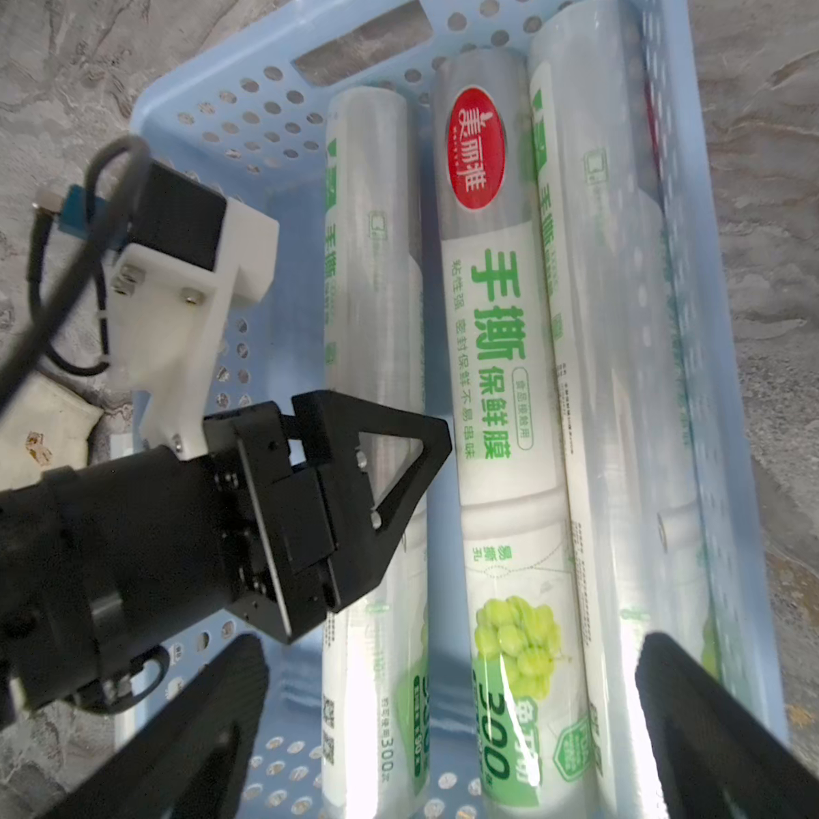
Please estimate the fingertips' distance from the slim green-printed plastic wrap roll at x=369, y=284. Measure in centimetres.
Answer:
approximately 15.4 centimeters
